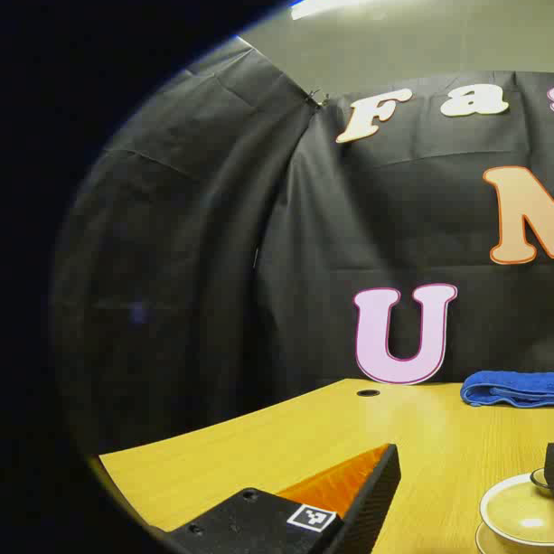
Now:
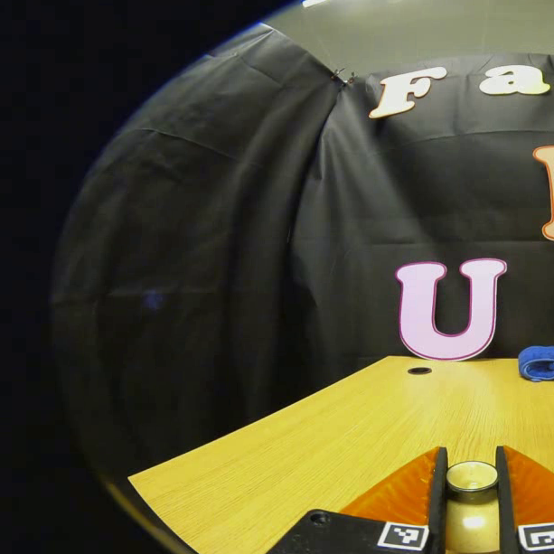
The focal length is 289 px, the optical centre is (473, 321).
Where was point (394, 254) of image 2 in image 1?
[352, 279]
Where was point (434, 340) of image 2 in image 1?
[387, 364]
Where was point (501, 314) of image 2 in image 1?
[451, 339]
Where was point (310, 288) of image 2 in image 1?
[272, 311]
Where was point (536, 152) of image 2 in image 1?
[486, 174]
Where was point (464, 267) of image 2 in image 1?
[416, 293]
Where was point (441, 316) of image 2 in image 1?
[394, 341]
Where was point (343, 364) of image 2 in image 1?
[303, 385]
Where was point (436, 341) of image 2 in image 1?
[389, 365]
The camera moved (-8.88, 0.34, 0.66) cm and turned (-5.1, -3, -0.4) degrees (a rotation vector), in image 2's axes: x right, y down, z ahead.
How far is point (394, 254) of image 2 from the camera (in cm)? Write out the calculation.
Match in image 1: (352, 279)
Lens distortion: too large to triangulate
Depth by eye ≈ 78.1 cm
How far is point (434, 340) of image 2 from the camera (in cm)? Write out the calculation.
Match in image 1: (387, 364)
Lens distortion: too large to triangulate
Depth by eye ≈ 76.2 cm
